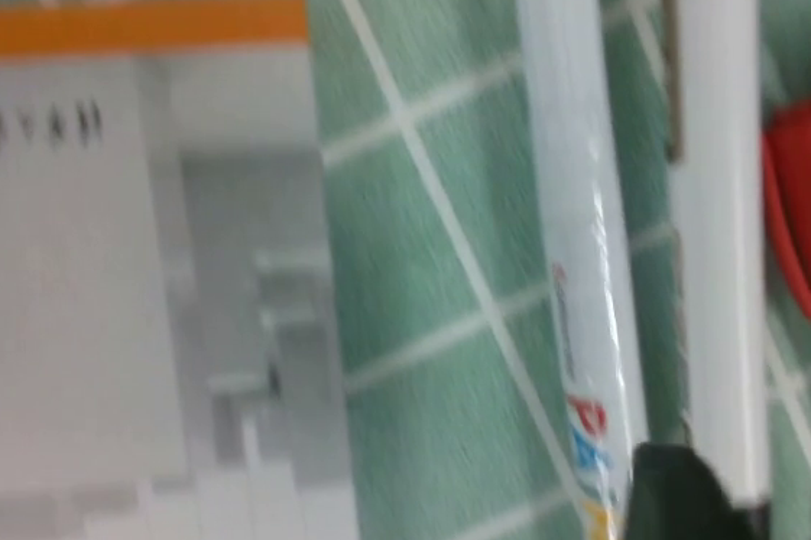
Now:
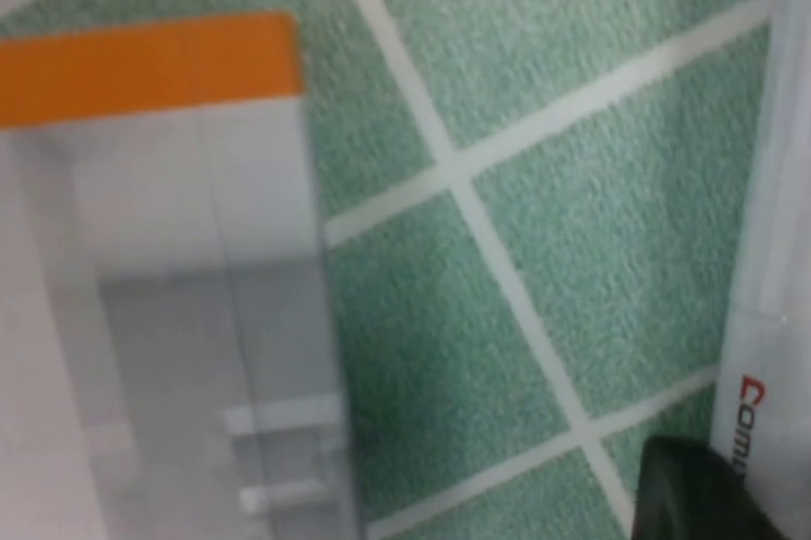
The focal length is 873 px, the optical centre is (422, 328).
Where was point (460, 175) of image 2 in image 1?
[407, 121]
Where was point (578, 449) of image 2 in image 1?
[487, 325]
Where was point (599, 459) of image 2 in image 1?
[501, 333]
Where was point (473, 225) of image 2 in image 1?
[417, 156]
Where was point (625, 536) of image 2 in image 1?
[525, 394]
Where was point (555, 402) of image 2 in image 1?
[474, 285]
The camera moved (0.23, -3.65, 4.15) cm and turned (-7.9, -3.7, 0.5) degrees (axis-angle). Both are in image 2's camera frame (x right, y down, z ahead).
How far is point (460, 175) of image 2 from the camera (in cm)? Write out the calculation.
In image 1: (407, 121)
Lens distortion: small
Corrected for the turn = (407, 121) rotated by (7.9, 3.7, -0.5) degrees = (462, -12)
Shift in y = -12 − 175 = -187 px
Pixels from centre = -12 − 328 = -340 px
Depth = (focal length × move down − pixels from centre × move ahead) / shift = (873 × (-3.65) − (-340) × 4.15) / (-187) = (-3186.45 − (-1411)) / (-187) = -1775.45 / (-187) = 9.5 cm
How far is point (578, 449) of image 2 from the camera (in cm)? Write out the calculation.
In image 1: (487, 325)
Lens distortion: small
Corrected for the turn = (487, 325) rotated by (7.9, 3.7, -0.5) degrees = (545, 202)
Shift in y = 202 − 449 = -247 px
Pixels from centre = 202 − 328 = -126 px
Depth = (focal length × move down − pixels from centre × move ahead) / shift = (873 × (-3.65) − (-126) × 4.15) / (-247) = (-3186.45 − (-522.9)) / (-247) = -2663.55 / (-247) = 10.8 cm
